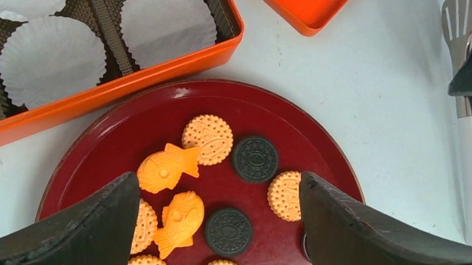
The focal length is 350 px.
In the image, going from the black disc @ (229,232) to the plate @ (130,132), is the direction up or down?
Answer: up
Does the width of the black disc exceed 10 cm? Return a boolean.
Answer: false
Looking at the picture, would you say the black disc is left or right of the plate @ (130,132)?
Answer: right
